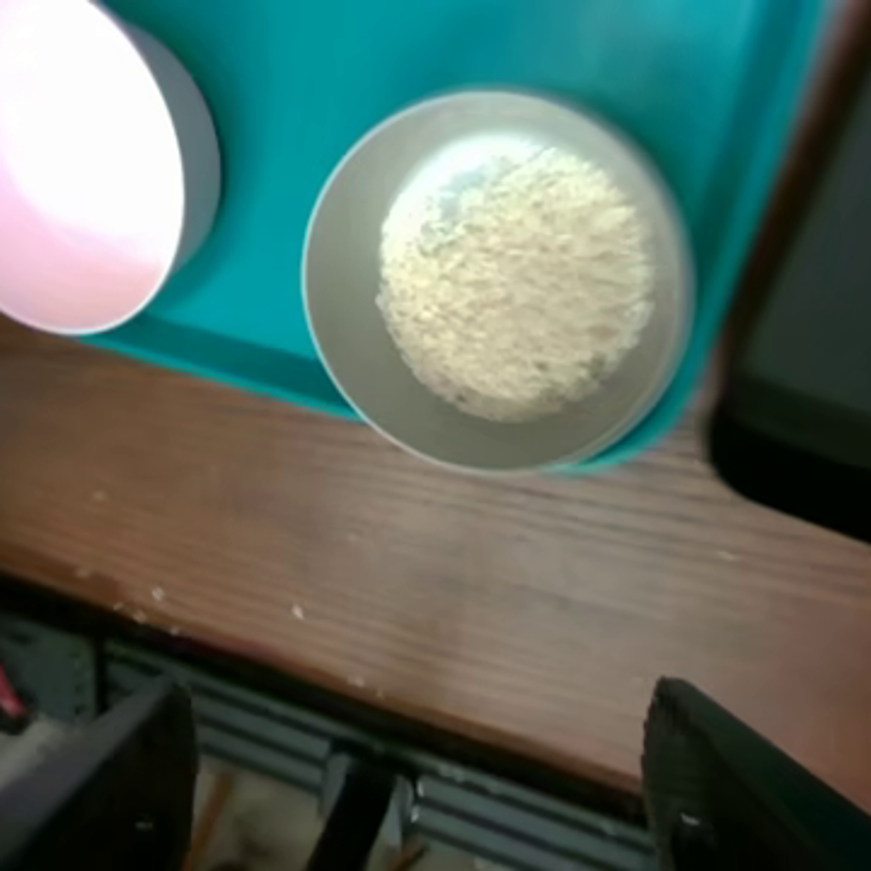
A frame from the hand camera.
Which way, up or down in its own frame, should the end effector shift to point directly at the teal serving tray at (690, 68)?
up
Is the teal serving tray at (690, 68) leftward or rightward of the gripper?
right
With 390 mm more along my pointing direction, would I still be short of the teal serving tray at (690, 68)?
no
